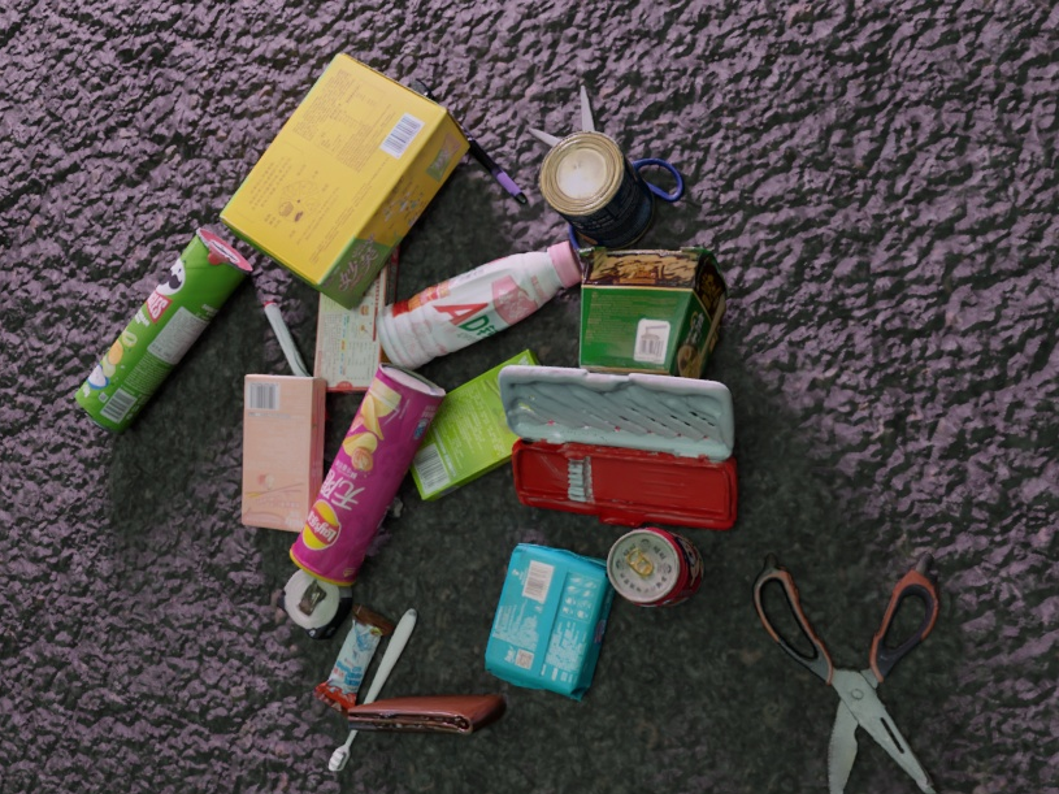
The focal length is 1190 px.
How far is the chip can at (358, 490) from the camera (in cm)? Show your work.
Edges: (414, 373), (316, 577)
True size parallel to the image plane ~ 21.6 cm
Apparent size = sqrt((414 - 316)**2 + (577 - 373)**2) = 226 px
Depth = focal length * true size / apparent size = 1190 * 21.6 / 226 = 113.7 cm
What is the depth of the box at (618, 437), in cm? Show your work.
Edges: (512, 446), (736, 463)
True size parallel to the image plane ~ 19.4 cm
Apparent size = sqrt((736 - 512)**2 + (463 - 446)**2) = 225 px
Depth = focal length * true size / apparent size = 1190 * 19.4 / 225 = 102.6 cm
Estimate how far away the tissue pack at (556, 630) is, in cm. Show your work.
Edges: (568, 550), (533, 688)
True size parallel to the image plane ~ 12.8 cm
Apparent size = sqrt((568 - 533)**2 + (688 - 550)**2) = 142 px
Depth = focal length * true size / apparent size = 1190 * 12.8 / 142 = 107.3 cm
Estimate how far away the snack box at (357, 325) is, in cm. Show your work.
Edges: (394, 250), (364, 390)
True size parallel to the image plane ~ 14.5 cm
Apparent size = sqrt((394 - 364)**2 + (390 - 250)**2) = 143 px
Depth = focal length * true size / apparent size = 1190 * 14.5 / 143 = 120.7 cm
